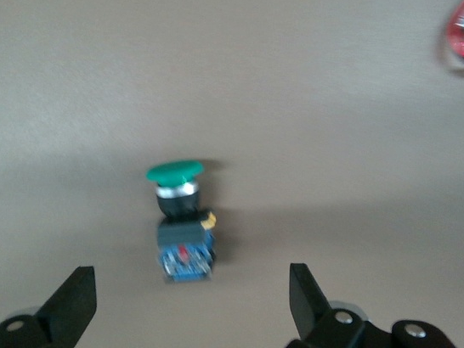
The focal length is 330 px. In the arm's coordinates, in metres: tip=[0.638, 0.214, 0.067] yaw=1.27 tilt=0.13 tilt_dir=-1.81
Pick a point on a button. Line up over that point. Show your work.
Button: pixel (183, 224)
Spot straight below the gripper: (212, 230)
Gap right in the image ≈ -0.018 m
Gap up in the image ≈ 0.006 m
Image right, in the arm's axes = (cos(yaw), sin(yaw)) = (cos(1.27), sin(1.27)) = (0.296, 0.955)
Image up, in the arm's axes = (-sin(yaw), cos(yaw)) = (-0.955, 0.296)
Move = gap right × image right + gap up × image up = -0.018 × (0.296, 0.955) + 0.006 × (-0.955, 0.296) = (-0.011, -0.015) m
New position = tip + move = (0.638, 0.214) + (-0.011, -0.015) = (0.627, 0.199) m
Length of the move = √((-0.011)² + (-0.015)²) = 0.019 m
Already lined up (within 0.02 m)? 0.019 < 0.02, so yes
